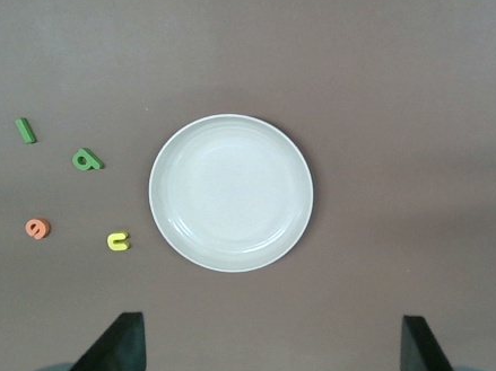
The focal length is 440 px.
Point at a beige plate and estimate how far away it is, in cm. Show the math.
Pixel: (231, 192)
Opposite edges: (148, 193), (313, 193)
Apparent size = 313 - 148 = 165 px
Physical size: about 20.0 cm
Distance from the camera = focal length * physical size / apparent size = 440 * 20.0 / 165 = 53.3 cm
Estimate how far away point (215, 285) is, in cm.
58.1
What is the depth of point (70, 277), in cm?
58.0
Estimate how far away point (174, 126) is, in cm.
53.9
